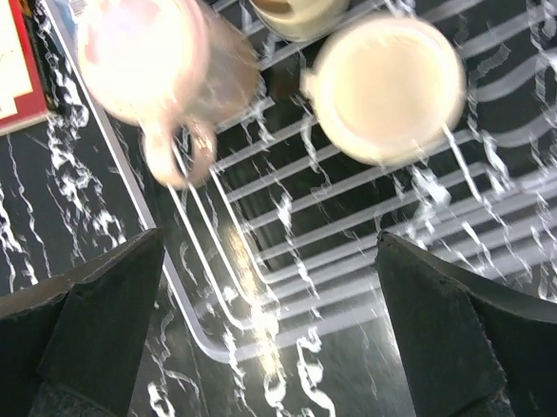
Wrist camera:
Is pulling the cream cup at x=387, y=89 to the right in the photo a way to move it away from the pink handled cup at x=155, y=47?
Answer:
yes
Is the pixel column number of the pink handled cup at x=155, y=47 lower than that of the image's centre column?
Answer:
yes
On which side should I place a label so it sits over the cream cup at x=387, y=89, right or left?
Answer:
right
